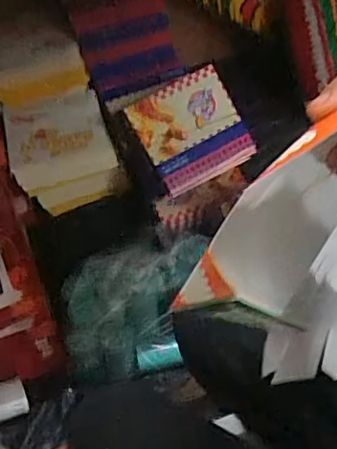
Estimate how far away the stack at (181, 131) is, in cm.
94.8
